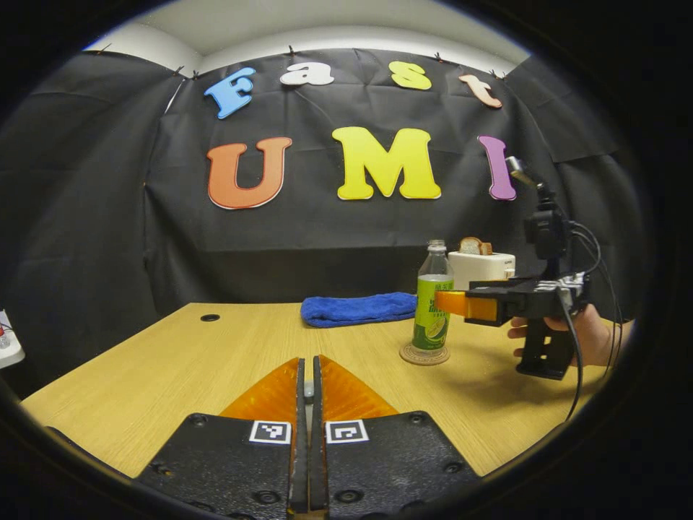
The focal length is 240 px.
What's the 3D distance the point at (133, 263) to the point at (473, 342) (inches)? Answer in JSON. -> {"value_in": 39.8}
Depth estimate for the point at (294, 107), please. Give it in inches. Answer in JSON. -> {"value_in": 27.2}
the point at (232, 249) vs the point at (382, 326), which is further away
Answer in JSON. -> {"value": "point at (232, 249)"}
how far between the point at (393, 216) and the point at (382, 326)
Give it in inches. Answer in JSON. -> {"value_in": 14.9}
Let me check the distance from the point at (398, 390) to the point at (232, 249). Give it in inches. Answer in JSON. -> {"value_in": 25.2}
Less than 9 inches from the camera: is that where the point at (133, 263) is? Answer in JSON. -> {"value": false}
